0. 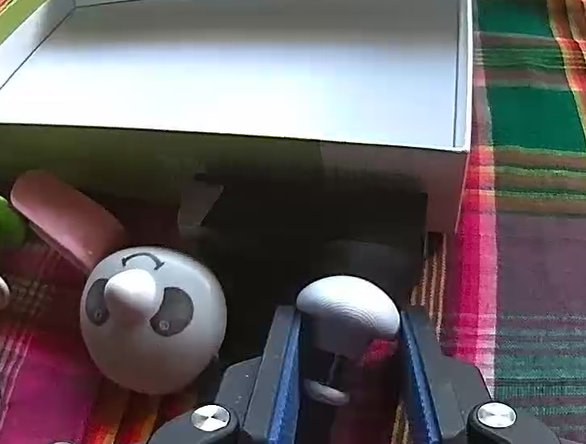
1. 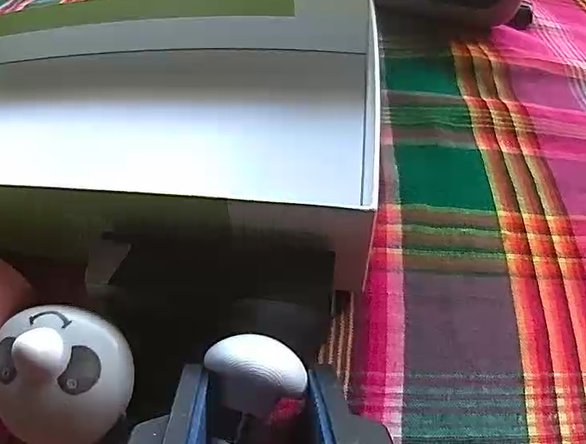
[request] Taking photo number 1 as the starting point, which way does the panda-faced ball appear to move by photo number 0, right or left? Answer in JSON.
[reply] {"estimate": "right"}
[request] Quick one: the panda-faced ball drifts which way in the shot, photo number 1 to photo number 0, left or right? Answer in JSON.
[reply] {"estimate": "right"}
